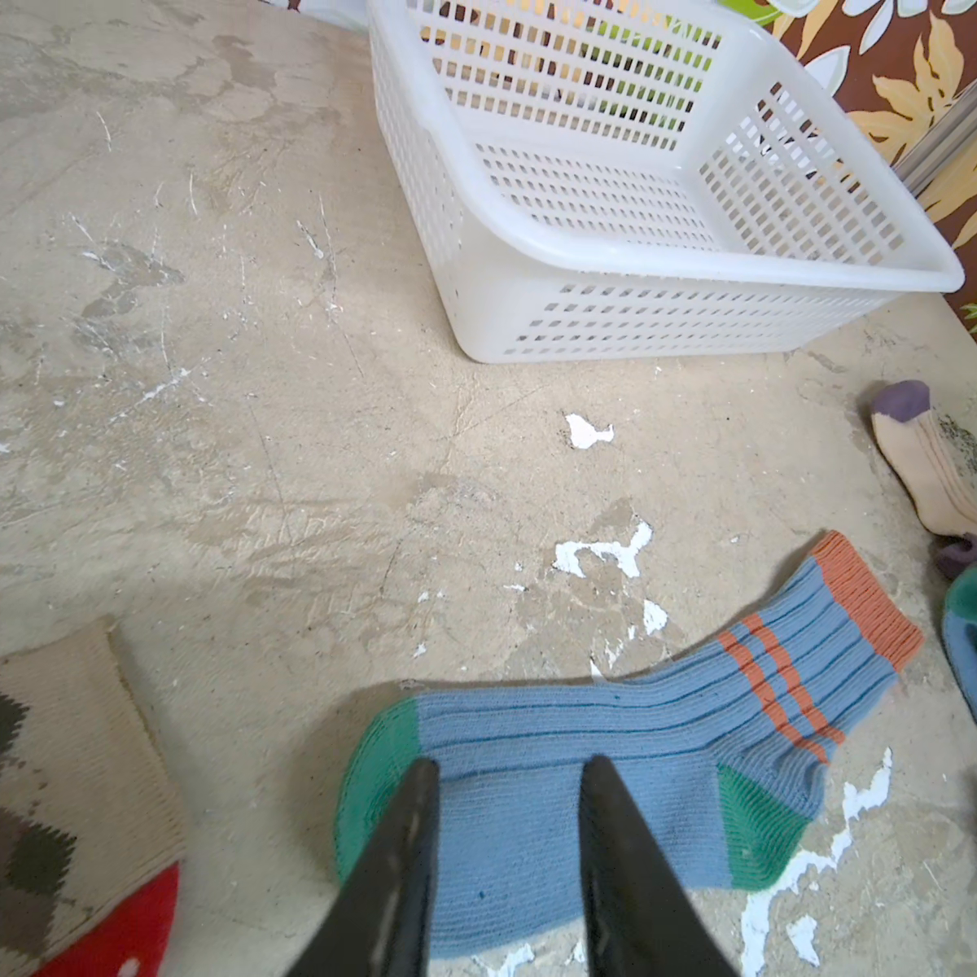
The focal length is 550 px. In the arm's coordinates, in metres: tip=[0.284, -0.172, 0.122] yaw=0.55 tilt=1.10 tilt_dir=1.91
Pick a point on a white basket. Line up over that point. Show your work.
White basket: at (654, 201)
Where the gripper would land: (387, 830)
Gap right in the picture: about 0.155 m
Gap up in the picture: about 0.404 m
Picture right, in the arm's axes = (cos(yaw), sin(yaw)) = (cos(0.55), sin(0.55)) = (0.853, 0.523)
Picture up, in the arm's axes = (-sin(yaw), cos(yaw)) = (-0.523, 0.853)
Move = gap right * picture right + gap up * picture up = 0.155 * (0.853, 0.523) + 0.404 * (-0.523, 0.853) = (-0.079, 0.426) m
Goal = tip + move = (0.284, -0.172) + (-0.079, 0.426) = (0.205, 0.254) m
Distance to move = sqrt((-0.079)^2 + 0.426^2) = 0.433 m
Lined up before the move (within 0.02 m)? 0.433 >= 0.02, so no
